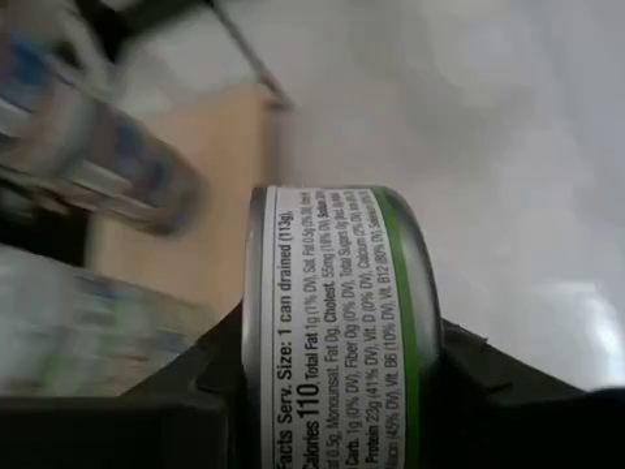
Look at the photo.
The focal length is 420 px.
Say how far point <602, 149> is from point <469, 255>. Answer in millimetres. 121 millimetres
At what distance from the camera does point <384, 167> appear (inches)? 15.2 inches
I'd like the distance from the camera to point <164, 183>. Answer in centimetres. 36.3 centimetres
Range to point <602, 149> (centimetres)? 32.0 centimetres
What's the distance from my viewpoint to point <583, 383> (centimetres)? 27.3 centimetres
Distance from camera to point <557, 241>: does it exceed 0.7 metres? No
